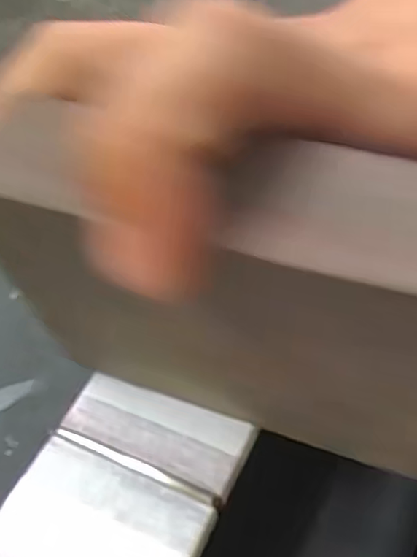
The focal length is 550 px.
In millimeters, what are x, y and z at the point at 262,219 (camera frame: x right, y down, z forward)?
(8, -9, 84)

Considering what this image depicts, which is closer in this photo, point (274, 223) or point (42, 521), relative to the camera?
point (274, 223)

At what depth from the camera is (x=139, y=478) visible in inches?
5.25

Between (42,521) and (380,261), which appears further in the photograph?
(42,521)

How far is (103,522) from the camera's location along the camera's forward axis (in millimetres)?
128

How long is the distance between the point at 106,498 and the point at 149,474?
0.01m

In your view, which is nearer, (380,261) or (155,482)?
(380,261)

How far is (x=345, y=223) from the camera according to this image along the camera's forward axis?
82 mm

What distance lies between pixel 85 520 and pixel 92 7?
359 mm

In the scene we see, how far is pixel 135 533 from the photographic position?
0.411 feet

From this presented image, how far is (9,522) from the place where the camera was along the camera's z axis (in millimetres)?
132

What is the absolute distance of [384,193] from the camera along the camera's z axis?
8.4 centimetres

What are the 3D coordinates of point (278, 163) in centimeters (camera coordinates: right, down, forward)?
(1.1, -1.9, 8.8)

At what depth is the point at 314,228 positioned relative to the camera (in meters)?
0.08

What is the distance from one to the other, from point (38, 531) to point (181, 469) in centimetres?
3.4

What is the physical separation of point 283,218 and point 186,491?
7.5 centimetres

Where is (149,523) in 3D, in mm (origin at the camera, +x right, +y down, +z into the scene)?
(-13, 53, 126)

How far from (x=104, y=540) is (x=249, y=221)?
0.270 ft

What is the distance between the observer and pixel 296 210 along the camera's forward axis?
3.33 inches

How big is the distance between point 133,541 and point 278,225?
0.08 m

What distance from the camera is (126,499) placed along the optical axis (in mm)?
131
